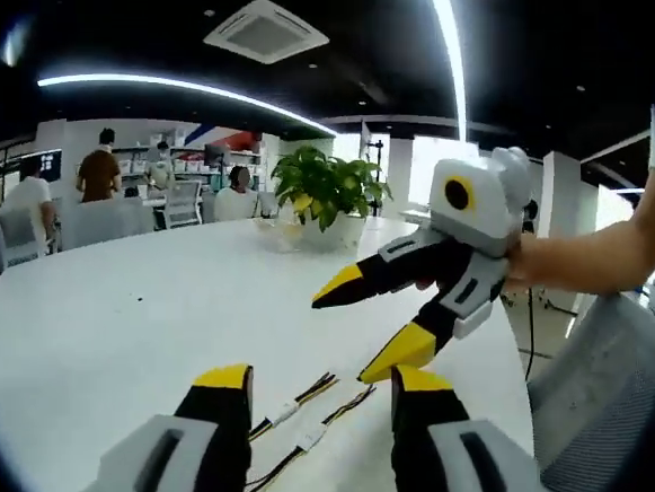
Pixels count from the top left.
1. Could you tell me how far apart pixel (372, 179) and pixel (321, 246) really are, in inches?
10.5 in
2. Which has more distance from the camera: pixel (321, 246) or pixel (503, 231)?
pixel (321, 246)
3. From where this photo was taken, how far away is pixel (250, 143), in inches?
239.0 in
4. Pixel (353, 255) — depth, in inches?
28.3 in
